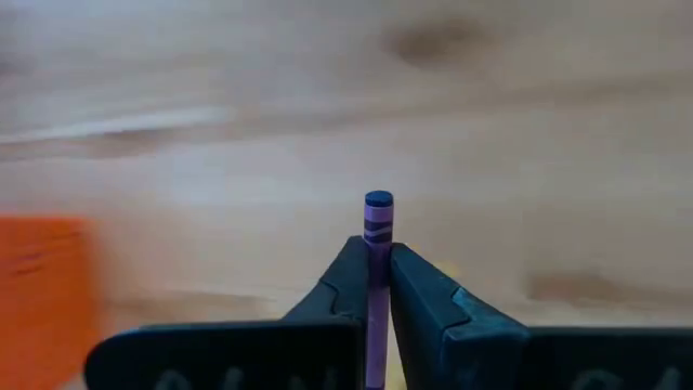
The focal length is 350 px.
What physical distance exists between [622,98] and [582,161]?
0.088 ft

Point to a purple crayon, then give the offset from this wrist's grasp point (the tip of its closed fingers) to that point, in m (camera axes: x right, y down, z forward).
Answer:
[378,218], offset (-0.003, -0.012, -0.011)

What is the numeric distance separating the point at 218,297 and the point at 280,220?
0.199ft

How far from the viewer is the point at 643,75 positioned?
129 millimetres

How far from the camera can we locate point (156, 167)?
202mm

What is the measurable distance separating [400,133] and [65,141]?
21.5 centimetres

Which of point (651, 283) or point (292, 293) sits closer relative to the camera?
point (651, 283)

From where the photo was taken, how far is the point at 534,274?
0.145m

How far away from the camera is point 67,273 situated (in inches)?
7.77

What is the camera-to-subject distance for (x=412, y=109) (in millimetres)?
156

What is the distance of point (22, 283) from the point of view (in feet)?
0.574

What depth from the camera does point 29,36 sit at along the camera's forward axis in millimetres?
225

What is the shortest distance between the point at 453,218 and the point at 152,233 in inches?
6.73

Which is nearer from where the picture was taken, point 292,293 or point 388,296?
point 388,296

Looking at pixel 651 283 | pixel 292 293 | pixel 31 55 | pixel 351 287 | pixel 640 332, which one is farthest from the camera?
pixel 31 55

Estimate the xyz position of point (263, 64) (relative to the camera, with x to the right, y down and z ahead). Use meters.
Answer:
(-0.044, -0.066, 0.176)

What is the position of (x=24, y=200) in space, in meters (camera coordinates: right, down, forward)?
(-0.225, 0.004, 0.239)

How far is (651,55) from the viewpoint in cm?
12.8
